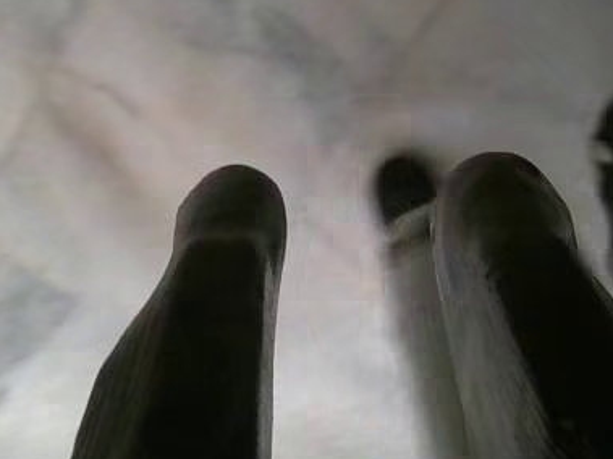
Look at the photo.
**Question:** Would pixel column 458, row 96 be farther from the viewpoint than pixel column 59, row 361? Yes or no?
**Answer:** no

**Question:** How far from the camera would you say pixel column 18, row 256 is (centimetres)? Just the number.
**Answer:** 66.6

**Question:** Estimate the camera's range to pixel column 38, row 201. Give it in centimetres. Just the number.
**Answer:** 65.1

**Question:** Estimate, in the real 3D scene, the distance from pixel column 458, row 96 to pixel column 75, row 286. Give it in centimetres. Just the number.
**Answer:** 41.5

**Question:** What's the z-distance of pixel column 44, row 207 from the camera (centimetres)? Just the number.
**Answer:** 65.2

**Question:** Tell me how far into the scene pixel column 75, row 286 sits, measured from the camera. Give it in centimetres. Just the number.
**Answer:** 66.7

